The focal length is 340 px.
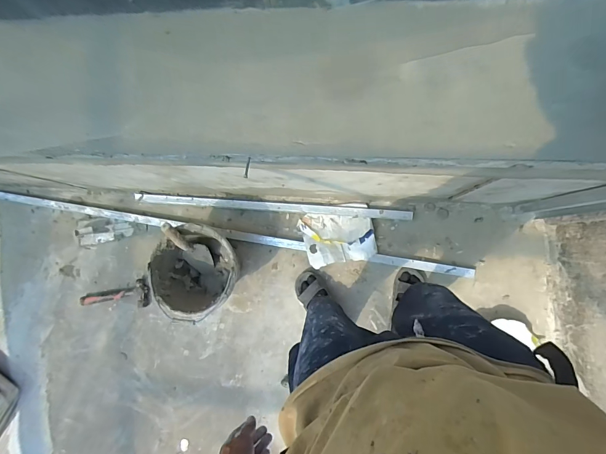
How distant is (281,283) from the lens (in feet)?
4.077

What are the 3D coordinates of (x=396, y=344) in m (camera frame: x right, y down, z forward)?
(0.122, 0.154, 0.452)

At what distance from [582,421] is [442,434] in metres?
0.134

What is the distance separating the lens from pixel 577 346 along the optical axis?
1.016 m

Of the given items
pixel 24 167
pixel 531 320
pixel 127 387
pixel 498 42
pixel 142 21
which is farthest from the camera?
pixel 127 387

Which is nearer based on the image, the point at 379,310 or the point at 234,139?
the point at 234,139

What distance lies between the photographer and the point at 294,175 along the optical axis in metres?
0.866

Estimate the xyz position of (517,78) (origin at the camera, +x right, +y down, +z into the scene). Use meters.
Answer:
(0.273, -0.189, 0.438)

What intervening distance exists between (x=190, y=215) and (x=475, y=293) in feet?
3.402

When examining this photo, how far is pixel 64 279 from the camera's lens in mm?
1325

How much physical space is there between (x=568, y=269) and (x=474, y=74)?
0.889 m

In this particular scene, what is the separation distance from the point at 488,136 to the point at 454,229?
763mm

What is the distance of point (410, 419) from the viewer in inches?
10.31

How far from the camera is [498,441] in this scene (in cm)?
23.1

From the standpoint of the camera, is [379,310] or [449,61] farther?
[379,310]

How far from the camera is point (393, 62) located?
45.6 centimetres

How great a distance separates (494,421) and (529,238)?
105.6 cm

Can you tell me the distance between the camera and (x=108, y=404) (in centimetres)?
132.0

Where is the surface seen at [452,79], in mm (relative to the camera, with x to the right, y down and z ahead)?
(193, -191, 446)

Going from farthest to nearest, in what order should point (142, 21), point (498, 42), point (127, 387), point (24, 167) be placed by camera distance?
point (127, 387)
point (24, 167)
point (142, 21)
point (498, 42)

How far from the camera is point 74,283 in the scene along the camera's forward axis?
1.313 m

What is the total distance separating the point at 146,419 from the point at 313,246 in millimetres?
905

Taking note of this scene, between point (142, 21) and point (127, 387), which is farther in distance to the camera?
point (127, 387)
